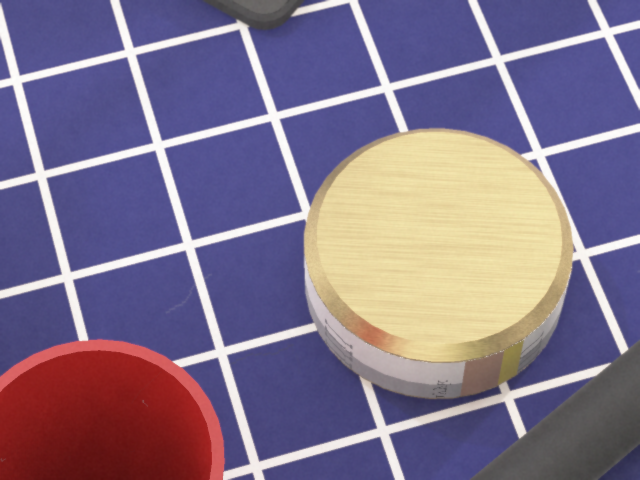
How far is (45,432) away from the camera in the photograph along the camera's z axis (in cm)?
45.7

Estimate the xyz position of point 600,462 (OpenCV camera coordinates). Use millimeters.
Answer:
(84, 67, 516)

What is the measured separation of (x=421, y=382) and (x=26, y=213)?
150mm

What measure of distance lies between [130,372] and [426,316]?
4.59 inches

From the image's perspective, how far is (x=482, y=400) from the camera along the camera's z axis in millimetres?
548

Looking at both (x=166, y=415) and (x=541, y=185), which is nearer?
(x=166, y=415)

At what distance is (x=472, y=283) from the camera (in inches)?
20.83

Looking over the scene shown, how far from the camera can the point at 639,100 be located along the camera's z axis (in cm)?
60.5

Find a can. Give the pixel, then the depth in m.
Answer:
(436, 262), 0.533 m

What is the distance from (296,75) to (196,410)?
209 millimetres

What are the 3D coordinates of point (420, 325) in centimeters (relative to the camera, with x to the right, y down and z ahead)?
(3.1, 2.6, 52.2)

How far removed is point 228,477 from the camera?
535mm

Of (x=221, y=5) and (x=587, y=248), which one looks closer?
(x=587, y=248)

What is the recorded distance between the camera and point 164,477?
0.484m

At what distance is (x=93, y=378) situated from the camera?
0.445 meters

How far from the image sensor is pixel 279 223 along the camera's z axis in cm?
58.1

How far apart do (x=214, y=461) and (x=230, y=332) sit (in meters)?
0.144

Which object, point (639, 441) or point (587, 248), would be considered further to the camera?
point (587, 248)
